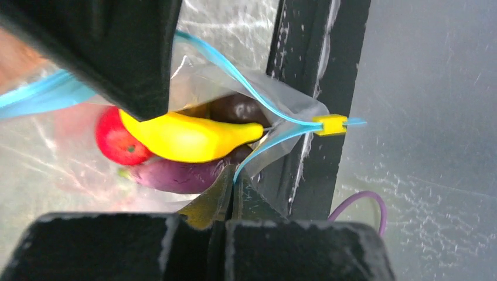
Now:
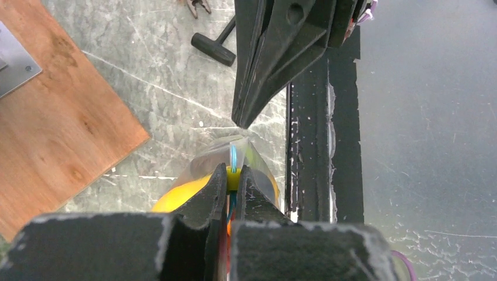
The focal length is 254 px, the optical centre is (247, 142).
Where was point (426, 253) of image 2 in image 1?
[401, 199]
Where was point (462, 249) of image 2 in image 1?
[443, 202]
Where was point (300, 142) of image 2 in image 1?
[287, 55]
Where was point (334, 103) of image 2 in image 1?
[338, 12]
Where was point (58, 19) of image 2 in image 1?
out of view
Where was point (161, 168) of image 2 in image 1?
hidden
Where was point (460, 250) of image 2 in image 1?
[441, 203]
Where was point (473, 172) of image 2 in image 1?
[486, 122]
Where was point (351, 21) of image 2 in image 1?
moved
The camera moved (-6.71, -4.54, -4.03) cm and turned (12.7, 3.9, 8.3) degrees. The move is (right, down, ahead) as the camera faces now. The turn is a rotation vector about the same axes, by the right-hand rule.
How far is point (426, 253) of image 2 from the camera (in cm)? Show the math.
Match in image 1: (401, 199)
Lens distortion: small
Corrected for the turn = (401, 199) rotated by (-12.7, -3.9, -8.3) degrees = (398, 235)
Parallax in x = 398 − 426 = -28 px
Pixels from centre = 398 − 247 = 151 px
Depth = (focal length × move right − pixels from centre × move ahead) ÷ parallax = (254 × (-6.71) − 151 × (-4.03)) ÷ (-28) = (-1704.34 − (-608.53)) ÷ (-28) = -1095.81 ÷ (-28) = 39.1 cm
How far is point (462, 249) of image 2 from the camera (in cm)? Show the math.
Match in image 1: (443, 202)
Lens distortion: small
Corrected for the turn = (443, 202) rotated by (-12.7, -3.9, -8.3) degrees = (439, 231)
Parallax in x = 439 − 462 = -23 px
Pixels from centre = 439 − 247 = 192 px
Depth = (focal length × move right − pixels from centre × move ahead) ÷ parallax = (254 × (-6.71) − 192 × (-4.03)) ÷ (-23) = (-1704.34 − (-773.76)) ÷ (-23) = -930.58 ÷ (-23) = 40.5 cm
